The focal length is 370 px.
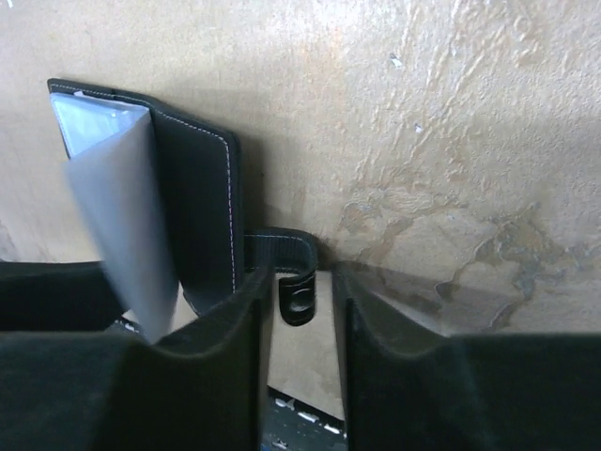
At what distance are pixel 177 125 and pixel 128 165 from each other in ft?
0.081

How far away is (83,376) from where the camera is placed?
34 millimetres

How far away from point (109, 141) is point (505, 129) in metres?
0.133

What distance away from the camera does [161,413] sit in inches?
1.85

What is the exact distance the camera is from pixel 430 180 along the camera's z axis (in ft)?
0.373

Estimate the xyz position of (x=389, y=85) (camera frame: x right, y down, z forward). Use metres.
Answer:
(0.024, -0.043, 0.108)

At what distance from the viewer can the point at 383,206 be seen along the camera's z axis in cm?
12.7

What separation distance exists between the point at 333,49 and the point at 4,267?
166 mm

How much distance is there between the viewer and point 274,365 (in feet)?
0.702

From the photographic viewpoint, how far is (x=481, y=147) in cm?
10.1

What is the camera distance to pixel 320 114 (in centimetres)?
12.4

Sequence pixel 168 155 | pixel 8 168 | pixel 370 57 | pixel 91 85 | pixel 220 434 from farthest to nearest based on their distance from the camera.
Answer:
pixel 8 168 → pixel 91 85 → pixel 168 155 → pixel 370 57 → pixel 220 434

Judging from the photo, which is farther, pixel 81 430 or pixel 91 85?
pixel 91 85

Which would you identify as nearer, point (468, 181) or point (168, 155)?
point (468, 181)

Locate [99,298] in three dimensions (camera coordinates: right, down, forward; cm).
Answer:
(-9.6, 3.1, 17.0)

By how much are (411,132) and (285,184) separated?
0.055m

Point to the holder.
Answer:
(192, 207)

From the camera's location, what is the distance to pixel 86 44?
178 millimetres
